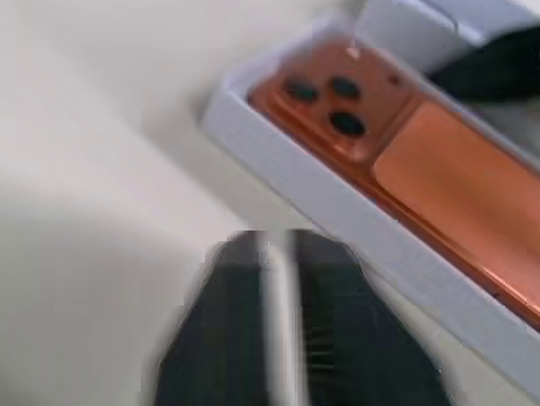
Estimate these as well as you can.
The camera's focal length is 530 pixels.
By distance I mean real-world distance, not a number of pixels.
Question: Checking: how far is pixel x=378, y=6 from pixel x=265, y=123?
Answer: Going straight from pixel x=378, y=6 to pixel x=265, y=123 covers 14.4 centimeters.

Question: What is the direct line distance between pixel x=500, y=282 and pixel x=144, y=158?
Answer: The actual distance between pixel x=500, y=282 and pixel x=144, y=158 is close to 11.6 centimeters.

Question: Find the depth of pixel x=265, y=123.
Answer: Pixel x=265, y=123 sits 17.0 centimeters from the camera.

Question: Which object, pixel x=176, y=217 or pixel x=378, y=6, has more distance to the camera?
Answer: Of pixel x=176, y=217 and pixel x=378, y=6, the one sitting further away is pixel x=378, y=6.

